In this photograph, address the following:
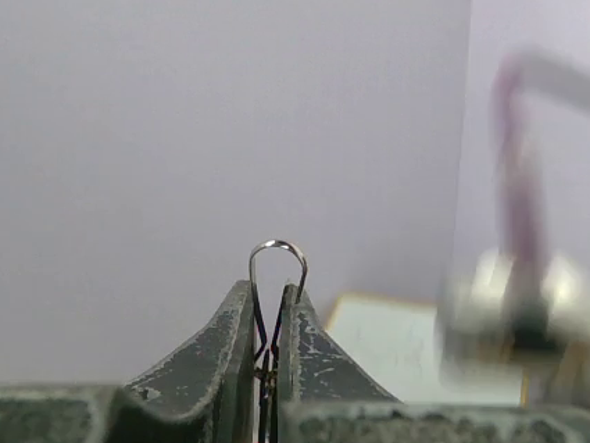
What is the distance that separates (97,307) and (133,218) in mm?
116

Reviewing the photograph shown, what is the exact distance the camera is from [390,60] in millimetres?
852

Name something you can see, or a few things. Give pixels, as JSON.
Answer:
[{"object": "keyring", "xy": [278, 261]}]

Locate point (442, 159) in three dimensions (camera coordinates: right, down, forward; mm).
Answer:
(258, -109, 955)

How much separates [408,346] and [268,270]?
22.8cm

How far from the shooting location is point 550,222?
2.749 ft

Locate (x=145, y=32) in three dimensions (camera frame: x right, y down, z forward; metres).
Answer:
(-0.174, -0.219, 0.633)

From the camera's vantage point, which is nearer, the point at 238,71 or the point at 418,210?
the point at 238,71

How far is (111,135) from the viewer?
0.631 meters

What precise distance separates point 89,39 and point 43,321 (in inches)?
12.67

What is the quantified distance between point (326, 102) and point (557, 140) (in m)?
0.355

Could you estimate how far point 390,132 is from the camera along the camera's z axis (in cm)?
87.9

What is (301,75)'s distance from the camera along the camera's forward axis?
765mm

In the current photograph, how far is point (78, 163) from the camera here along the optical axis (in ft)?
2.017

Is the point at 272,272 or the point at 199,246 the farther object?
the point at 272,272

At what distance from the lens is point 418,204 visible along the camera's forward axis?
944 mm

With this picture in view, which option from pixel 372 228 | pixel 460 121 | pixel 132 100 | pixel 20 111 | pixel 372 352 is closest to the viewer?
pixel 20 111

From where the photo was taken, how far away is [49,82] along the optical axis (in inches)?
22.94
